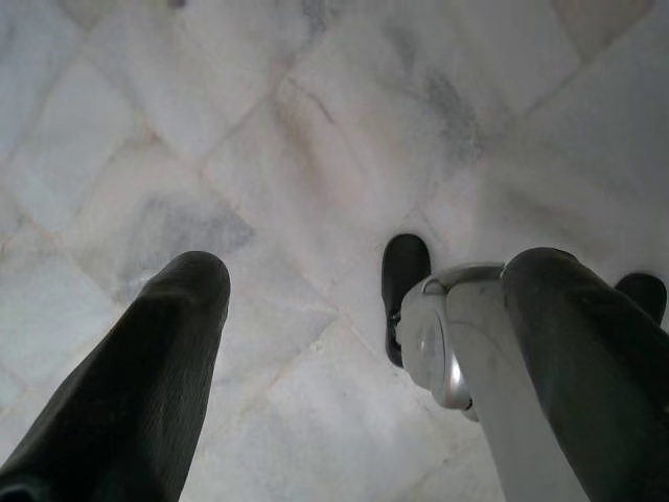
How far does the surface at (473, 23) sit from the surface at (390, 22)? Around 10.6cm.
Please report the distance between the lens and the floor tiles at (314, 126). Around 58.0cm.
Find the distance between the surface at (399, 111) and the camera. Around 56.8cm.
